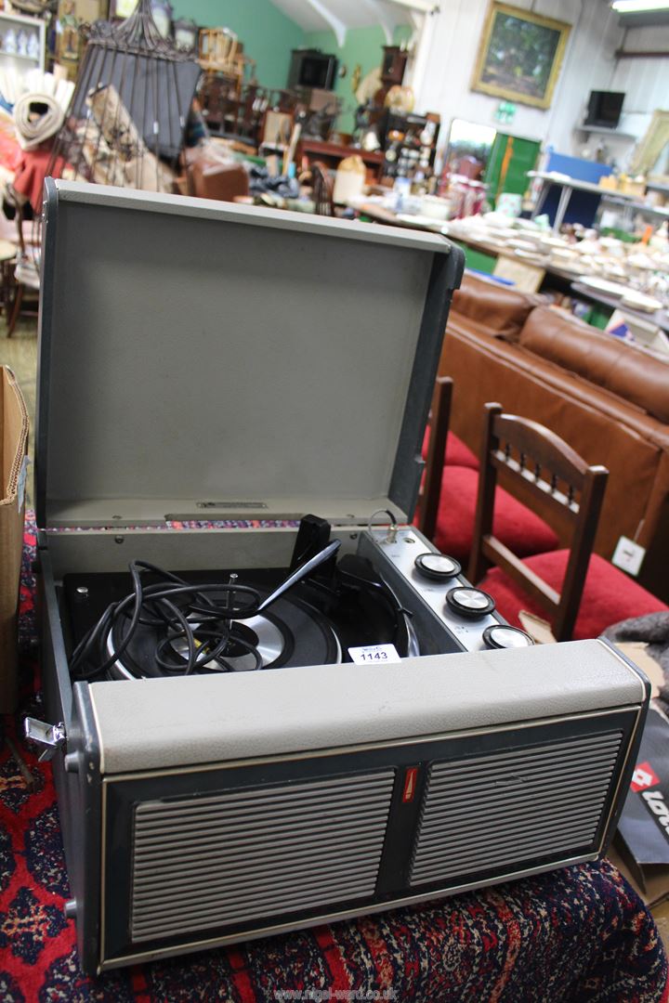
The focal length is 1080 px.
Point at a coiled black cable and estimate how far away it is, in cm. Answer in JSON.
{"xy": [171, 618], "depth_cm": 92.2}
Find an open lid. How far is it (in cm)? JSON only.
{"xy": [230, 359], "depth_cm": 105.9}
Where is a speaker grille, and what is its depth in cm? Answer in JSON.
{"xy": [255, 853], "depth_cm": 73.2}
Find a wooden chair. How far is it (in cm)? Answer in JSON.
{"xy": [555, 490], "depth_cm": 165.2}
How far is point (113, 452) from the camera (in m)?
1.054
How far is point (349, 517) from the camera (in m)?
1.146
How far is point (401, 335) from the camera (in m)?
1.124
